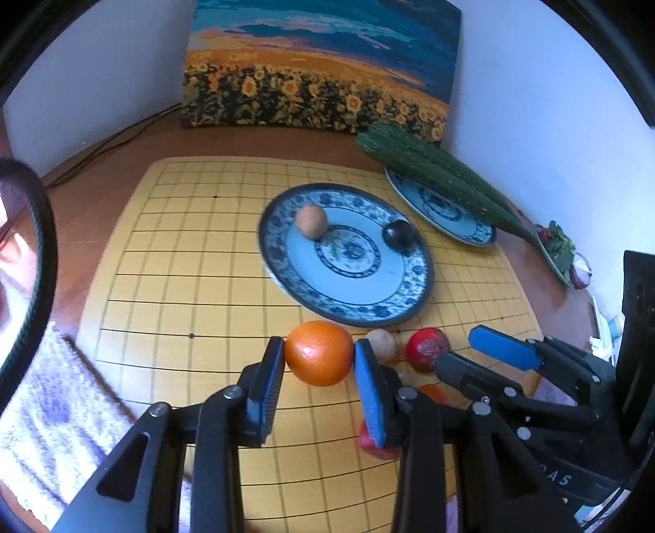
> Which direction, as seen by the camera, would carry the dark fruit near (x=428, y=343) toward the tan round fruit near (x=310, y=219) rather than away from it: right or left?
left
> If a horizontal line swept down the image from its top edge, which would it touch first, the tan round fruit near (x=310, y=219) or the sunflower painting?
the sunflower painting
> With image rows numbered from the top starting at zero, is the row number of the dark fruit near (x=428, y=343) larger than that of the tan round fruit near (x=310, y=219)?
yes
